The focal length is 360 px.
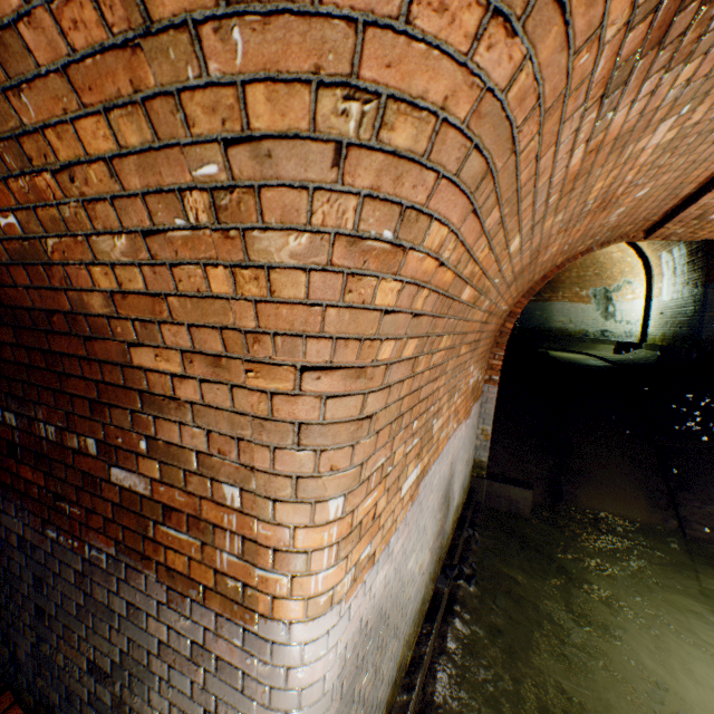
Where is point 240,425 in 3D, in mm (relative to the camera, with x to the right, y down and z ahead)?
(-377, 222, 1155)

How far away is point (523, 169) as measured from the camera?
1.22m

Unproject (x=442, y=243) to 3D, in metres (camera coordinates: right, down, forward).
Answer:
(0.26, -0.34, 1.08)

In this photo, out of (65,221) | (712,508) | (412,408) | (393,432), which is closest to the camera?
(65,221)

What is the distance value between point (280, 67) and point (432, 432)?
2.19 meters

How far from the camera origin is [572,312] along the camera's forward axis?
17.4 metres

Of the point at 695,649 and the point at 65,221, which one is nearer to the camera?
the point at 65,221

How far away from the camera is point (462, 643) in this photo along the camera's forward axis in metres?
3.42

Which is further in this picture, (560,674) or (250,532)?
(560,674)

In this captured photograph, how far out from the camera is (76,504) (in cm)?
171

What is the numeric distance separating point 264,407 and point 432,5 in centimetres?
99

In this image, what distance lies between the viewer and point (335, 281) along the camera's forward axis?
0.92 m

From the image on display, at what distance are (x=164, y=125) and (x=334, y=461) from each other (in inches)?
39.1

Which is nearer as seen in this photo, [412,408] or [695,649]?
[412,408]

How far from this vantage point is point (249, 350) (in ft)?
3.43

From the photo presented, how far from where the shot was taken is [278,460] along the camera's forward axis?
113 cm

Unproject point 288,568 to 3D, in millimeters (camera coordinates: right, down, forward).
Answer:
(-232, 714, 1206)

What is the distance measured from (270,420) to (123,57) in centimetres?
92

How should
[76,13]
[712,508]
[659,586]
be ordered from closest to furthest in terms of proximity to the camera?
[76,13] < [659,586] < [712,508]

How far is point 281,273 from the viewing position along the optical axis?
911 millimetres

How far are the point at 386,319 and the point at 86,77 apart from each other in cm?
91

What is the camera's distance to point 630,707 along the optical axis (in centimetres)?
332

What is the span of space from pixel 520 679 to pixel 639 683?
1.34 metres
